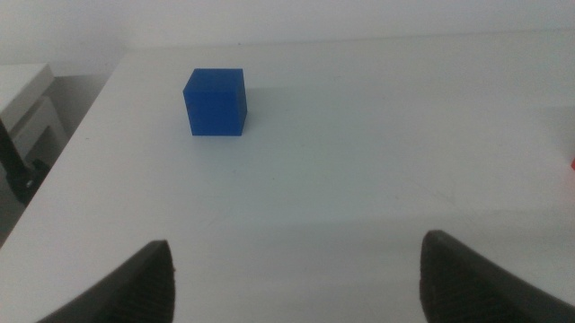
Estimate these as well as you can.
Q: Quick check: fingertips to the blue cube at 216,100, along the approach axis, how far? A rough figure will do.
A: Looks like 27 centimetres.
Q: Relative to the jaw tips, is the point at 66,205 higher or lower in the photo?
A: In the photo, the point at 66,205 appears higher than the jaw tips.
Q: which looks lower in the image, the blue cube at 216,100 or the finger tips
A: In the image, the finger tips appear lower than the blue cube at 216,100.
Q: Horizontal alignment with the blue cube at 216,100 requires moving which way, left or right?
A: That's left.
